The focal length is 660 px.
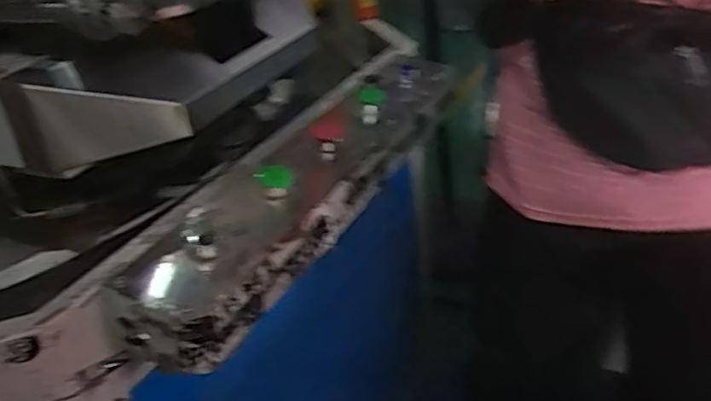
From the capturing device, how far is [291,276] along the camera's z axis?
0.69 m

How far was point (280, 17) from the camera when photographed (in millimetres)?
966

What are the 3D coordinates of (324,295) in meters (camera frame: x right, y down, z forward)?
(-0.045, 0.139, 0.958)

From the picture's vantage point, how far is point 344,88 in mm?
968

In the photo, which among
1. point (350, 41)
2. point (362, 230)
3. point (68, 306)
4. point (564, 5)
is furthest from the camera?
point (350, 41)

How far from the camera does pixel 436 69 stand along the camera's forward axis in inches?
40.34

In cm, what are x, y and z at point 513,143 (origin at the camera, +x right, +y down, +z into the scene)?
(17.7, -6.4, 73.6)

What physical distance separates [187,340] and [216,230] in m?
0.13

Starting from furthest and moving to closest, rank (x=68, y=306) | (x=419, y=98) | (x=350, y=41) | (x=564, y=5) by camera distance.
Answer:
(x=350, y=41)
(x=419, y=98)
(x=564, y=5)
(x=68, y=306)

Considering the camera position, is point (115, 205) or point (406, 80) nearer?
point (115, 205)

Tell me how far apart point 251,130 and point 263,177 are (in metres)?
0.44

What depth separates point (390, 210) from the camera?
116.8 centimetres

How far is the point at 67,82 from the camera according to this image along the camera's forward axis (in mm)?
668

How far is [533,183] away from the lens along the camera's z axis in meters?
0.76

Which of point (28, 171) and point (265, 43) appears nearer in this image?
point (28, 171)

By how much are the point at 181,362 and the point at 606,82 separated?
0.47m

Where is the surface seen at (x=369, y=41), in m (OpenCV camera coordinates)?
(0.029, -0.331, 1.367)

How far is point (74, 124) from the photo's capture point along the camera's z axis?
0.71m

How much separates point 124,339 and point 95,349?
2.9 cm

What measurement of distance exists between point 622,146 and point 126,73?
52.9cm

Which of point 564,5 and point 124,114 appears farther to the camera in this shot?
point 124,114

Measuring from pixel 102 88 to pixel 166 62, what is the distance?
4.21 inches

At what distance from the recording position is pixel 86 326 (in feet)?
1.93
